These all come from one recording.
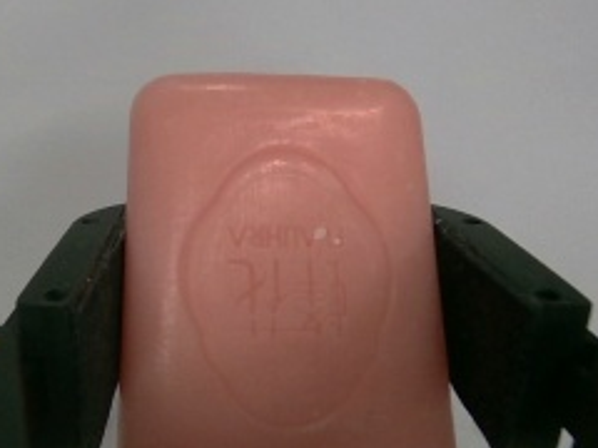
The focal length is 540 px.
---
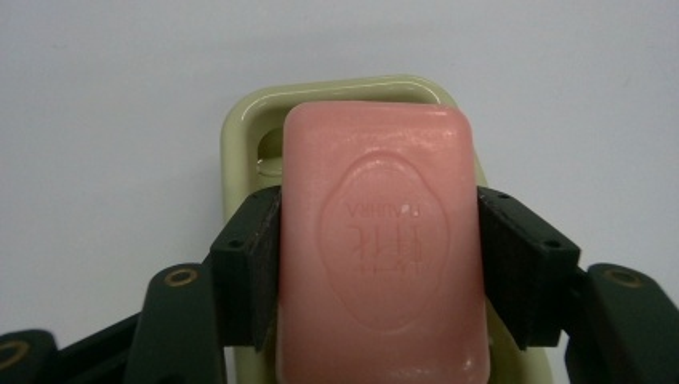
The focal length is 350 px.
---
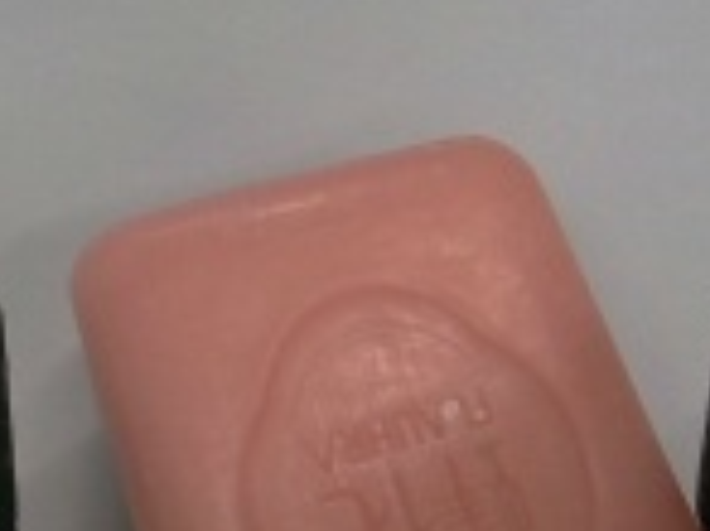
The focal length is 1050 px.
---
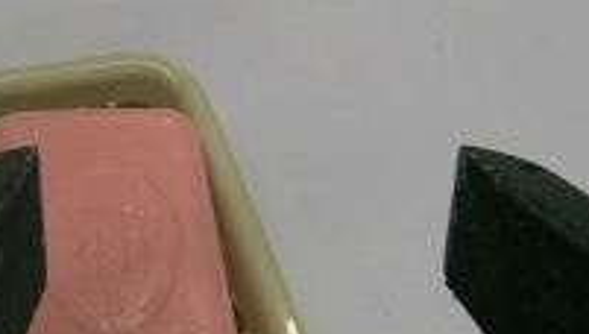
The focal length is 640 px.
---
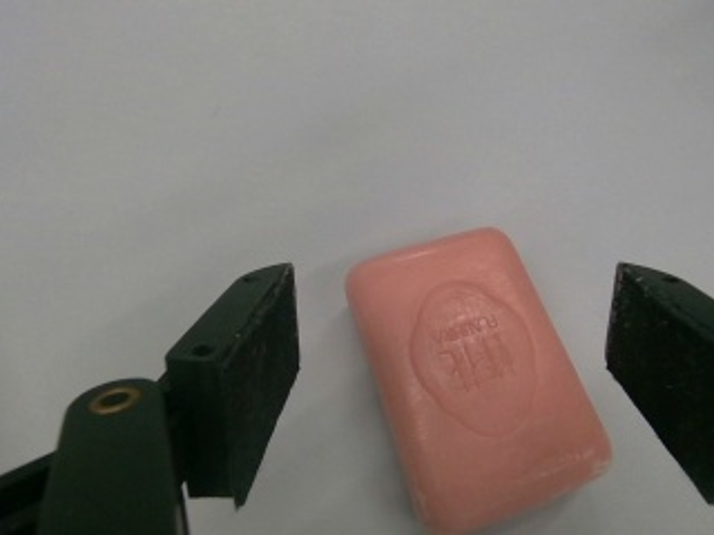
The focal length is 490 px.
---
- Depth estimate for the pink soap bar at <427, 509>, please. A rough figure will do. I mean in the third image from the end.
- 99 millimeters
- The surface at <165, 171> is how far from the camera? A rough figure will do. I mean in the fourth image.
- 146 millimeters
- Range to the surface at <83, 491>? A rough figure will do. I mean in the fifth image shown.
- 54 millimeters
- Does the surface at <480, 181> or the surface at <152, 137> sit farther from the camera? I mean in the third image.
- The surface at <152, 137>
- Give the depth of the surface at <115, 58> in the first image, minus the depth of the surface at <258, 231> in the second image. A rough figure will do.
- 98 millimeters
